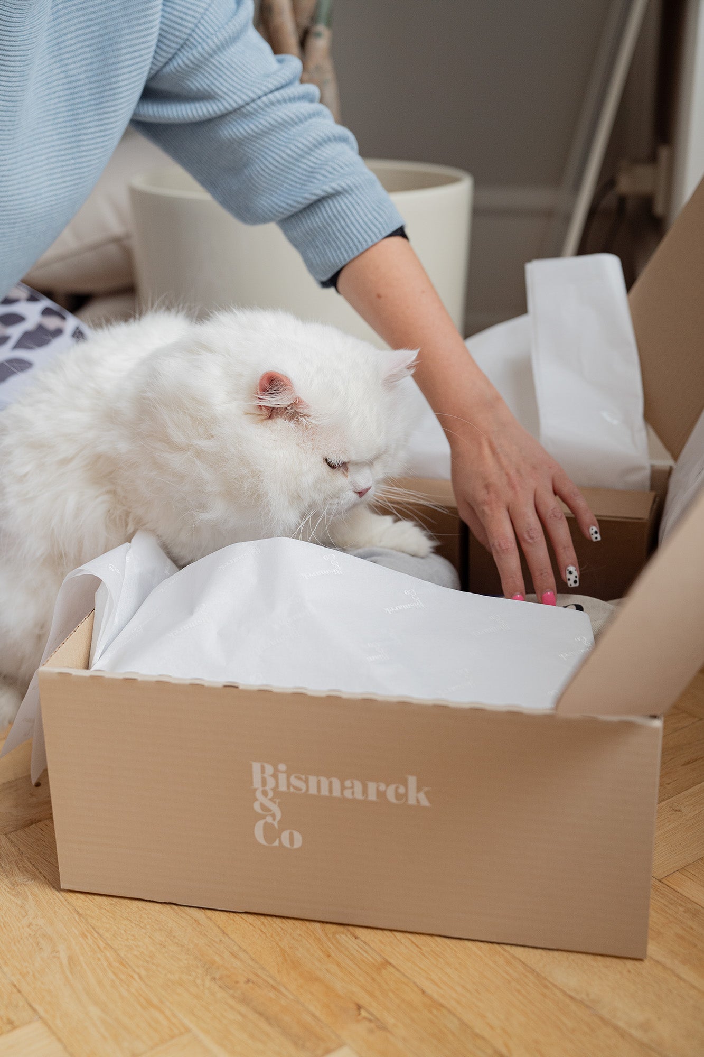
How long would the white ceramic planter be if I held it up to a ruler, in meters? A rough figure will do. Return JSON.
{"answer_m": 0.31}

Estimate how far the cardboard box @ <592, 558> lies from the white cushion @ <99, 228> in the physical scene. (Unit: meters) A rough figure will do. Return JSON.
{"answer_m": 0.80}

